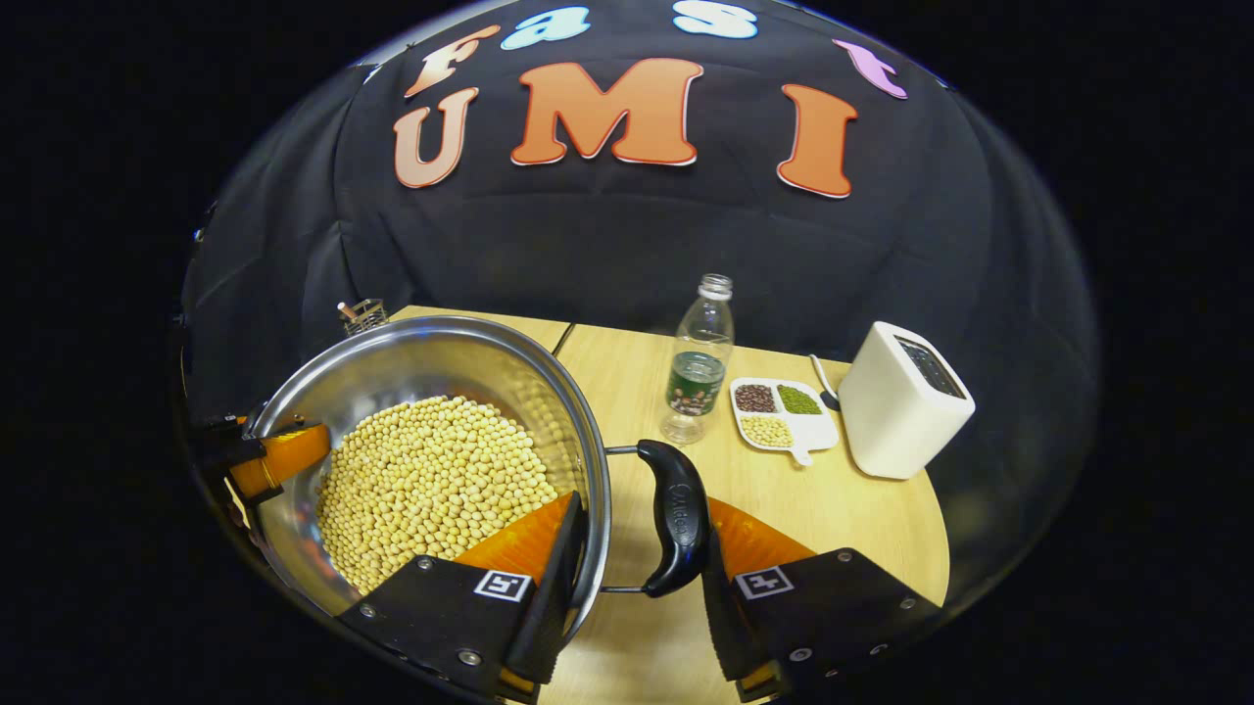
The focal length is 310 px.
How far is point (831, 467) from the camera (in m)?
0.317
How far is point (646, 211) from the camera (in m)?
0.515
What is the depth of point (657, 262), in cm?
58.1
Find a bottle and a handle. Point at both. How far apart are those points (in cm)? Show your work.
Bottle: pixel (707, 331), depth ≈ 28.6 cm
Handle: pixel (681, 507), depth ≈ 10.1 cm
Offset across the image ≈ 10.7 cm
Depth offset = 28.6 − 10.1 = 18.5 cm
Distance = √(offset across the image² + depth offset²) = √(10.7² + 18.5²) = 21.4 cm
